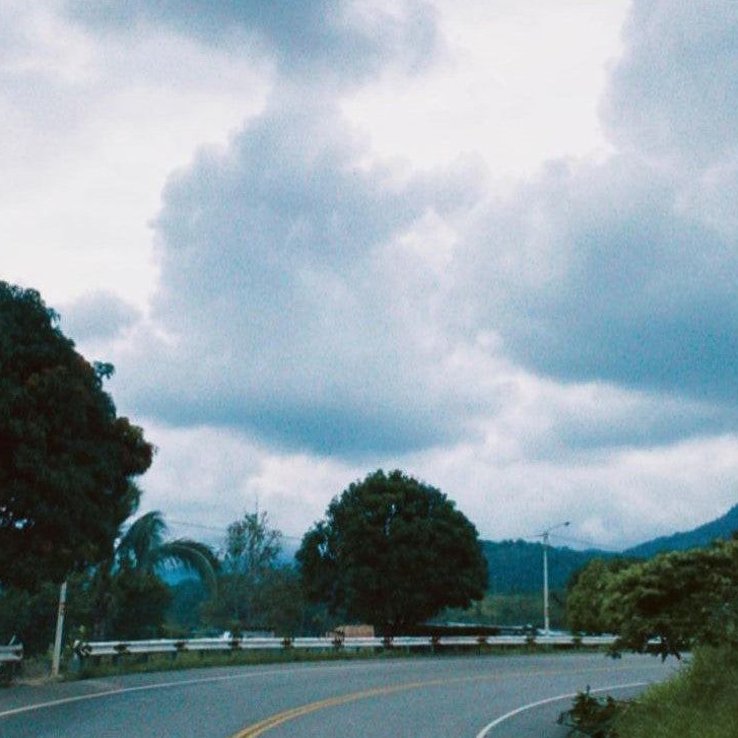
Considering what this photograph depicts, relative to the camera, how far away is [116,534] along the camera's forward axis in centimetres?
2916

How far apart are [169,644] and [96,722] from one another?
61.2ft

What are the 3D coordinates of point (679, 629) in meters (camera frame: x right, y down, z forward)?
(5.06, 4.25, 17.53)

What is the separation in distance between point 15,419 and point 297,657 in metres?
19.2

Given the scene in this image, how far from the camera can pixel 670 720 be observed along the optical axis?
15.4 metres

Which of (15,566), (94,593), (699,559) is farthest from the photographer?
(94,593)

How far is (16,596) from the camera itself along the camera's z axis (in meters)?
48.4

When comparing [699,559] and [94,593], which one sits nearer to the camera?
[699,559]

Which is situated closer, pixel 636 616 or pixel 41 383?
pixel 636 616

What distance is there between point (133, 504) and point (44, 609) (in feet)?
40.9

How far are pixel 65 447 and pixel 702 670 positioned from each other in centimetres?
1481

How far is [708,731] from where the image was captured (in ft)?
44.0

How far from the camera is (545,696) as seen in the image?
27361mm

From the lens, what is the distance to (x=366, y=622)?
5463cm

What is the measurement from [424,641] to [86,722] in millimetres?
31457

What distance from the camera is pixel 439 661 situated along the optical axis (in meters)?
39.8

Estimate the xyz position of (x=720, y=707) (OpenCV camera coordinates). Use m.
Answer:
(4.85, 4.66, 14.78)

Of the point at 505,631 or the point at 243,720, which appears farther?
the point at 505,631

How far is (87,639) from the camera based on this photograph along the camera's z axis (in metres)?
43.0

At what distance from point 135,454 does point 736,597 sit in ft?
54.3

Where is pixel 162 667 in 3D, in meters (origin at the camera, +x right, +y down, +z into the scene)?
(-6.33, 9.17, 33.26)

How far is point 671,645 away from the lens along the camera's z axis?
17.9 meters

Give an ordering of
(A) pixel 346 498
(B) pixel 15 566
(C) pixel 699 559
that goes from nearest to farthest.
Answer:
(C) pixel 699 559 → (B) pixel 15 566 → (A) pixel 346 498
